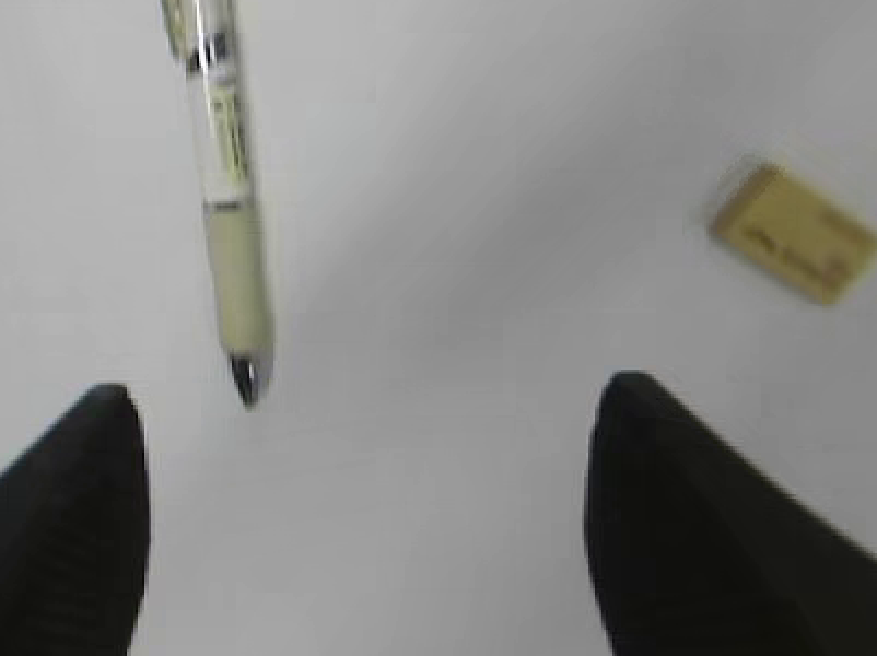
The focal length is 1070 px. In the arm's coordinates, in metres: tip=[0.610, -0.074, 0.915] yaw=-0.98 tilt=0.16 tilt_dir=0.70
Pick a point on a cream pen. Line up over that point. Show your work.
Cream pen: pixel (213, 125)
Where the gripper would land: (368, 191)
Gap right in the picture ~ -0.035 m
Gap up in the picture ~ 0.016 m
Picture right, in the arm's axes = (cos(yaw), sin(yaw)) = (cos(-0.98), sin(-0.98)) = (0.557, -0.830)
Picture up, in the arm's axes = (-sin(yaw), cos(yaw)) = (0.830, 0.557)
Move = gap right * picture right + gap up * picture up = -0.035 * (0.557, -0.830) + 0.016 * (0.830, 0.557) = (-0.006, 0.038) m
Target = tip + move = (0.610, -0.074) + (-0.006, 0.038) = (0.604, -0.036) m
Length of the move = sqrt((-0.006)**2 + 0.038**2) = 0.038 m
Lined up already (within 0.02 m)? 0.038 >= 0.02, so no
